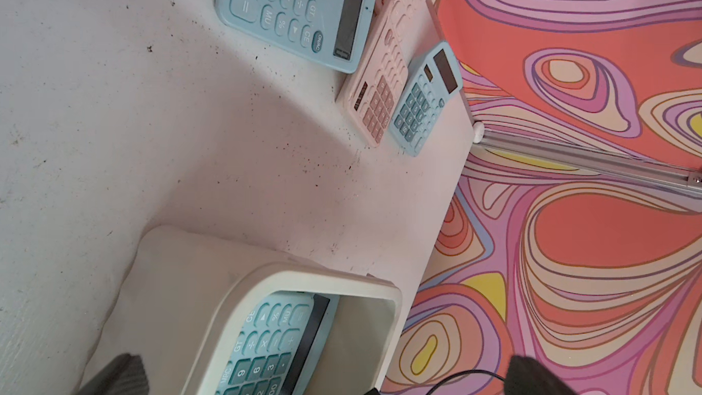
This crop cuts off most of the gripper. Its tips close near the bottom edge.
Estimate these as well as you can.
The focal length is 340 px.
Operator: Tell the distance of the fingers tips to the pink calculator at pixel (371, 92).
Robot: 35.6 cm
